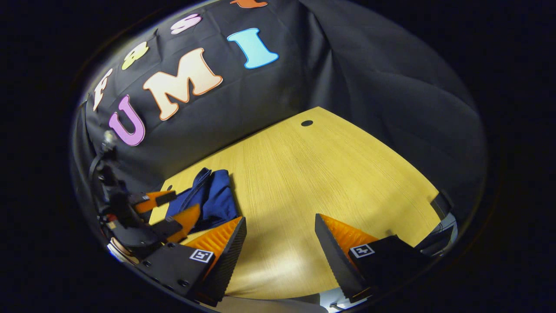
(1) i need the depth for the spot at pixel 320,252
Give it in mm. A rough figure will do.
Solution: 219mm
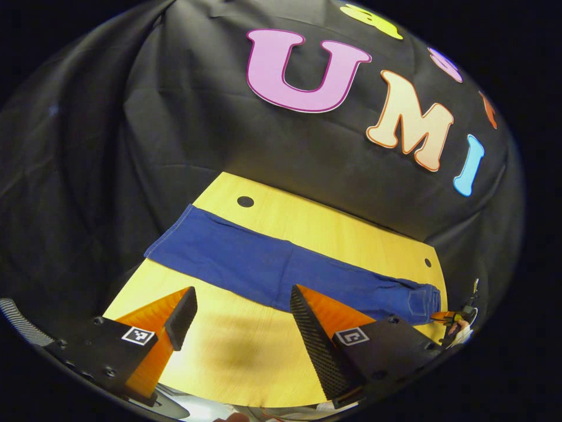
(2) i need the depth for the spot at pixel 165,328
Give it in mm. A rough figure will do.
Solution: 68mm
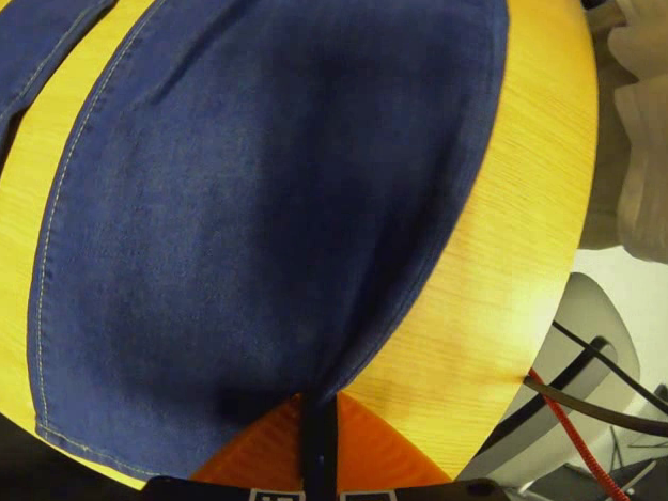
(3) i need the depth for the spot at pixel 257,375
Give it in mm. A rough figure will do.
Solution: 113mm
